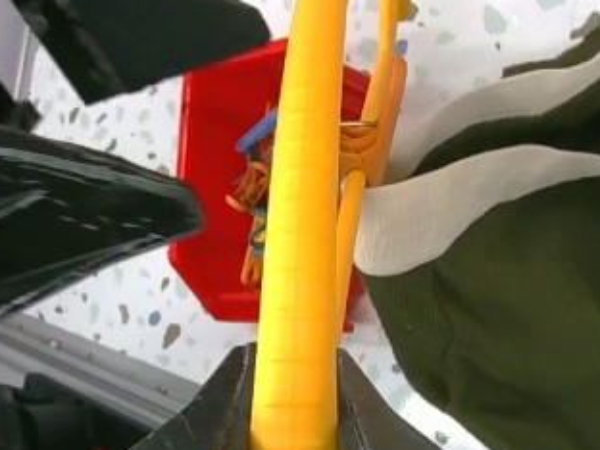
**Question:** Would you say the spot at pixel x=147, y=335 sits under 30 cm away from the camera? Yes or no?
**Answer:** no

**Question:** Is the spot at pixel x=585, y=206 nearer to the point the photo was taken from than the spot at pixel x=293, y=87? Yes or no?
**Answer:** no

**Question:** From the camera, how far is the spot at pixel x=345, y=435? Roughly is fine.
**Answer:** 10 cm

